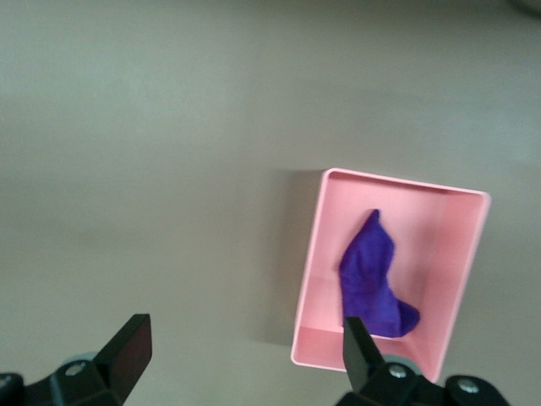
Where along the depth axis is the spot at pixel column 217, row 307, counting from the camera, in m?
About 0.621 m
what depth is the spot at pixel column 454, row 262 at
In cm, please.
About 52.5 cm
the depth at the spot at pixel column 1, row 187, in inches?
About 23.2 in
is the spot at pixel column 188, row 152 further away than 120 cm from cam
No
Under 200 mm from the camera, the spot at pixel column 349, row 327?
Yes
